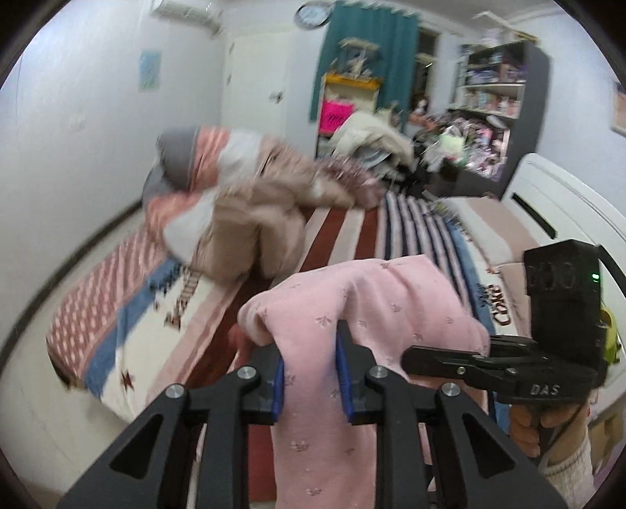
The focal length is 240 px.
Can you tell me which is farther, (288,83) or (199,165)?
(288,83)

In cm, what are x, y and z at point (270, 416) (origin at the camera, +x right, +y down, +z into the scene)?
(-1.3, 4.8, 6.4)

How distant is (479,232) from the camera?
1.036m

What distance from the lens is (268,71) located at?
228.9 centimetres

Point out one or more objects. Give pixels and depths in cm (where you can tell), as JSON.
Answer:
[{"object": "bed", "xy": [337, 235], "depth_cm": 91.9}, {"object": "small pink garment", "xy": [352, 313]}]

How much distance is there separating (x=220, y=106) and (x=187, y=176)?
2683 millimetres

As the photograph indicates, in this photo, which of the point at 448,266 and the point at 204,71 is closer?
the point at 448,266

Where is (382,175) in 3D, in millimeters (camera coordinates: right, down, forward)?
(583, -737, 1824)

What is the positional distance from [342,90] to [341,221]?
86.91 inches

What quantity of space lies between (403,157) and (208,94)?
8.135ft

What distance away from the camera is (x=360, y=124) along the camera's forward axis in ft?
5.252

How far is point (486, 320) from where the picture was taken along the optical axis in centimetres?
65.0

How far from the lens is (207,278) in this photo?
0.638 m

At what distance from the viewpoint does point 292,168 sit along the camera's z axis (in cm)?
91.7

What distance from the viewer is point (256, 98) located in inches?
100.12

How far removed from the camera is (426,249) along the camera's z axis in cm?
94.1

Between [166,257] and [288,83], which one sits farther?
[288,83]

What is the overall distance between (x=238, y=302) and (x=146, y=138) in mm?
2145
